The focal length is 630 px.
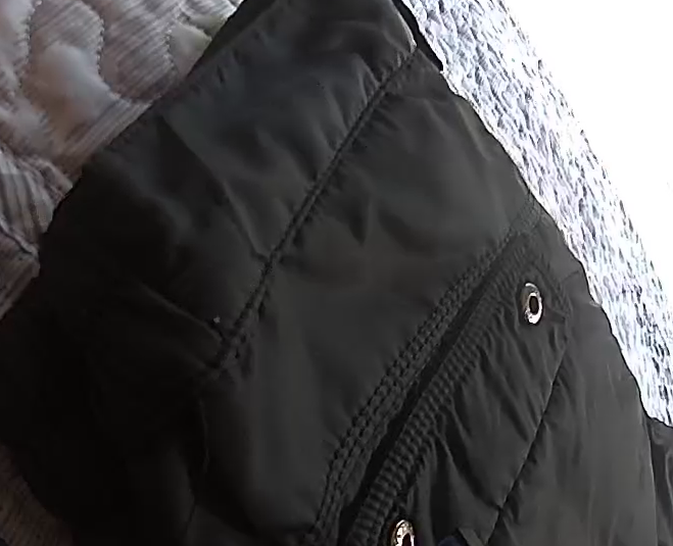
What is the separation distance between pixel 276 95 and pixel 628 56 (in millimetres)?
1716

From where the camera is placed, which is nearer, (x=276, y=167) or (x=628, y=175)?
(x=276, y=167)

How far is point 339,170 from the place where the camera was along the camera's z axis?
0.448 feet

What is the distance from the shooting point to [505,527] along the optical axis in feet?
0.51

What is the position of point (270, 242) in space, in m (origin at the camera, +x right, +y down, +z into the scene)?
(-0.012, -0.006, 0.114)

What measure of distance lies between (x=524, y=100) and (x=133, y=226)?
0.43 metres

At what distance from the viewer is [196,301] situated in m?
0.10

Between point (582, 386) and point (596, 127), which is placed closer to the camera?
point (582, 386)

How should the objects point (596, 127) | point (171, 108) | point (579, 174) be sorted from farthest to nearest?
point (596, 127)
point (579, 174)
point (171, 108)

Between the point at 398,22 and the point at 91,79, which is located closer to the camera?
the point at 91,79

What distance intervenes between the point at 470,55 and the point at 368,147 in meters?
0.31

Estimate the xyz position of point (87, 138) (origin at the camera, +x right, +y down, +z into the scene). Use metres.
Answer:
(-0.060, -0.035, 0.143)

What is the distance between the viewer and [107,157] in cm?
10.3

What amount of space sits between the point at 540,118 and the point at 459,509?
0.42 m

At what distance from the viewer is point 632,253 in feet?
2.18

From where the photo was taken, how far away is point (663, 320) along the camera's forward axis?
69.7cm

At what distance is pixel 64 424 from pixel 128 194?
45 millimetres

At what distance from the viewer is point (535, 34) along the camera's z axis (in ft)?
2.31

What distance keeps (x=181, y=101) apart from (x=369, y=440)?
0.08m

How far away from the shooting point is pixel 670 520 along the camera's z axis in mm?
286

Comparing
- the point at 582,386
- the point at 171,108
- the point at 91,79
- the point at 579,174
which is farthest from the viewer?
the point at 579,174

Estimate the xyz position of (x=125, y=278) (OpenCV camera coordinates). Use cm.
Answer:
(-3.4, 0.0, 9.7)

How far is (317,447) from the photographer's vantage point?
0.384ft
